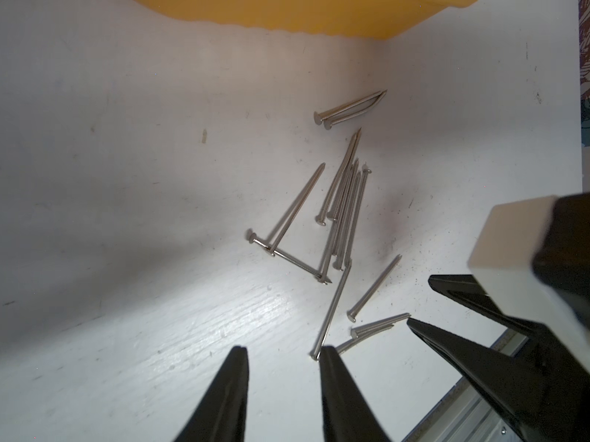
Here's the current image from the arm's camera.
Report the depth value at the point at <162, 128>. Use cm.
12.9cm
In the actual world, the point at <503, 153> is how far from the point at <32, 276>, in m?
0.453m
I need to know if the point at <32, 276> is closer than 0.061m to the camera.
Nope
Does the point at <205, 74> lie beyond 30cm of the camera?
Nope
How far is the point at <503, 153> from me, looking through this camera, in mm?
324mm
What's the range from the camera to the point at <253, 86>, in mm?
152mm
